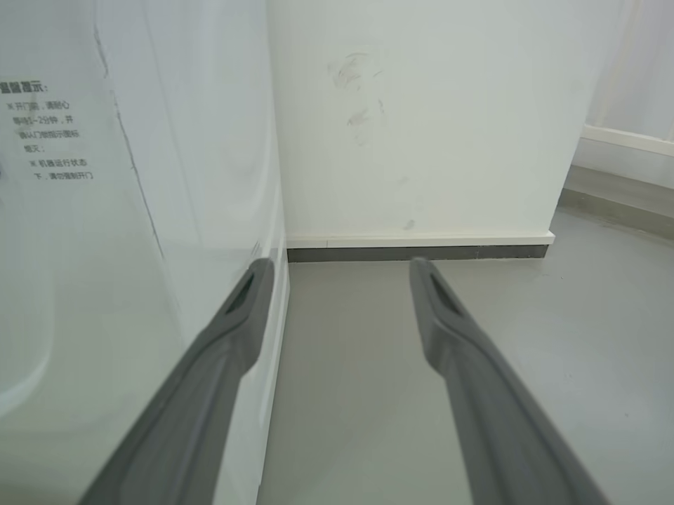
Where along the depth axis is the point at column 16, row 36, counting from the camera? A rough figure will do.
5 inches
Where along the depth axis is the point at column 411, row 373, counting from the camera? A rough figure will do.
25 inches
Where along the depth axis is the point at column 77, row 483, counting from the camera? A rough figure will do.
14 inches
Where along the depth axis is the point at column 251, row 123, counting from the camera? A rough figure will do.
18 inches
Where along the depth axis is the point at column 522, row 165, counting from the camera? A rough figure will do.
32 inches
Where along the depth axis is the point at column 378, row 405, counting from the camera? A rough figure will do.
23 inches
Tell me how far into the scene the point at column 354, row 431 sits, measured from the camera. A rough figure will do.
22 inches
